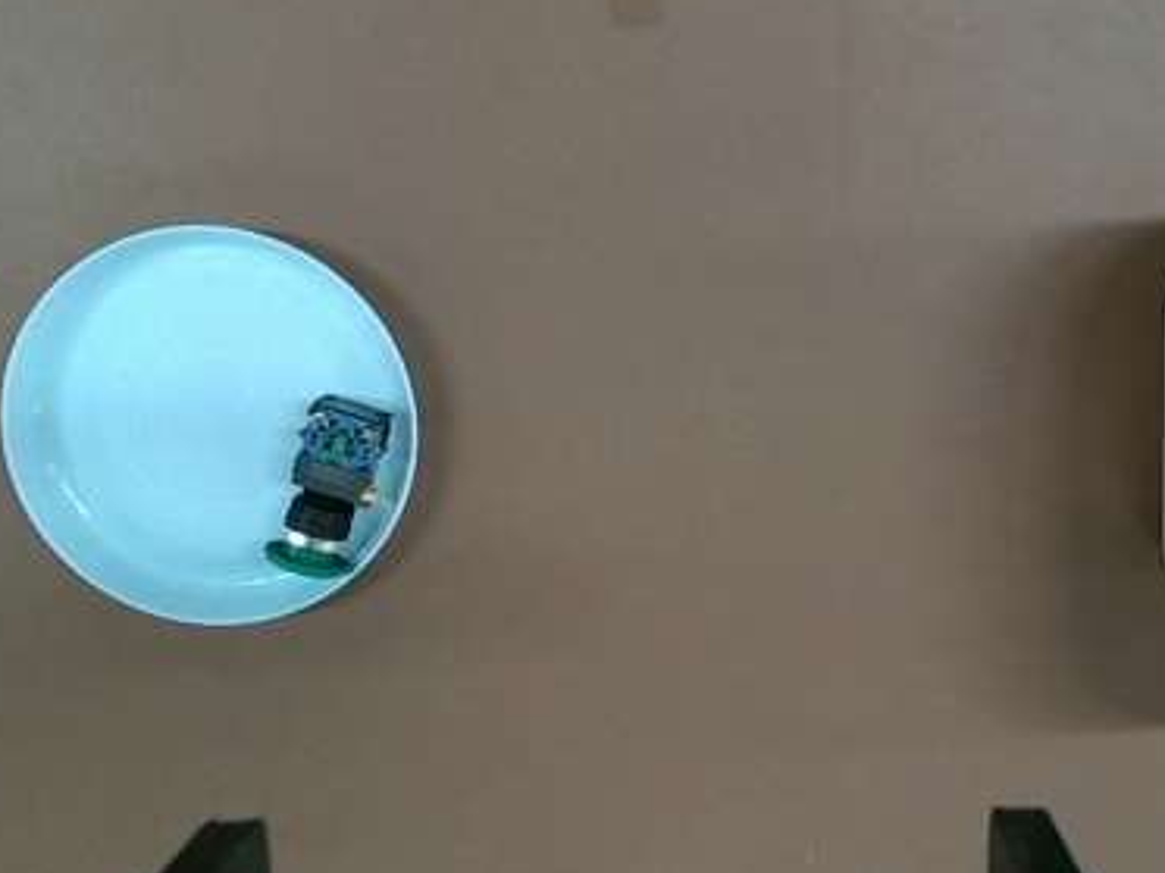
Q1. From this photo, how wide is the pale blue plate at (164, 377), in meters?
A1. 0.185

